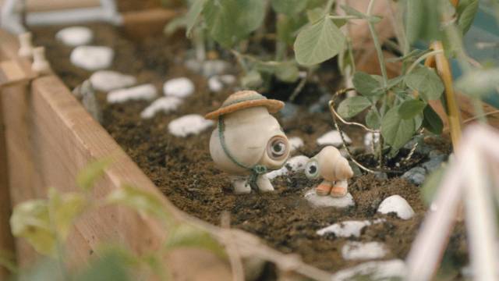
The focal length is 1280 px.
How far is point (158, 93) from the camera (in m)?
0.899
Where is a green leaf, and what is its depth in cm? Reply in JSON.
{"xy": [138, 200], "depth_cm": 53.9}
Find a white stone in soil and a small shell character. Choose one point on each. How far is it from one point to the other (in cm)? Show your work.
White stone in soil: at (348, 228), depth ≈ 61.8 cm
Small shell character: at (248, 140), depth ≈ 64.6 cm
Gap across the image ≈ 6.4 cm
Depth gap = 64.6 - 61.8 = 2.8 cm
Distance = √(gap across the image² + depth gap²) = √(6.4² + 2.8²) = 7.0 cm
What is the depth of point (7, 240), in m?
0.902
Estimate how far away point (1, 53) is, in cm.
92.2
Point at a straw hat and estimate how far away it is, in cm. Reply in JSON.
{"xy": [245, 103], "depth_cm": 64.1}
